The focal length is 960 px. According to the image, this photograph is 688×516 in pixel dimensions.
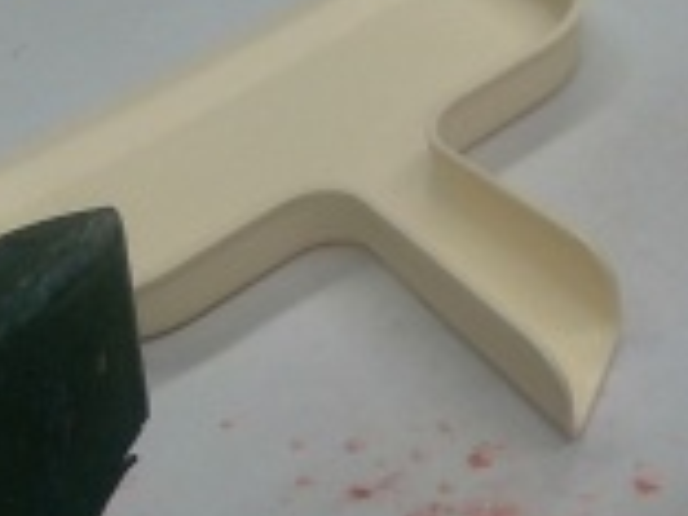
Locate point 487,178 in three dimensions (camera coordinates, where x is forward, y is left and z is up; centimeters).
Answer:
(23.2, -3.5, 1.9)

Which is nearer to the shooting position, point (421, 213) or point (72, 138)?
point (421, 213)

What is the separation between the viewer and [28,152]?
294mm

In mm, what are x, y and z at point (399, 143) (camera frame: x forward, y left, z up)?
(264, -16, 31)

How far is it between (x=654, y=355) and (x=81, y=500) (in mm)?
140

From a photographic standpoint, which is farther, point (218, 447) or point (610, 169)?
point (610, 169)

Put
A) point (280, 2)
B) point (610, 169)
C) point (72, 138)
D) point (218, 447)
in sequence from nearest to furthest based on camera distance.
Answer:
point (218, 447), point (610, 169), point (72, 138), point (280, 2)

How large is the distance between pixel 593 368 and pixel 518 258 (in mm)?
38

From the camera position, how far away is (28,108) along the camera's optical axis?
315mm

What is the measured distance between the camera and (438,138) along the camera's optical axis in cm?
24.5

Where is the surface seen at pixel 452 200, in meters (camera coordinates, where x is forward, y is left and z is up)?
(0.243, -0.028, 0.014)

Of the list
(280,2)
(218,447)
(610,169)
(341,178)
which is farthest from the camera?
(280,2)

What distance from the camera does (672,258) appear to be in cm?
21.3

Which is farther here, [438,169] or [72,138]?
[72,138]

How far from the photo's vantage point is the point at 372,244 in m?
0.233

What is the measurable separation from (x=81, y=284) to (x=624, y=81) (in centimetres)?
20.6

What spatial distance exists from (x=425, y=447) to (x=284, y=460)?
0.030 m

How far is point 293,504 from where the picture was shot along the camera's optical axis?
19.1cm

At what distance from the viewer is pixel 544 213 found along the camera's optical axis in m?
0.218

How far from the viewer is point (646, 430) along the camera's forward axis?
0.184m

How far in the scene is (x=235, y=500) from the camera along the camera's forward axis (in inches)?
7.69
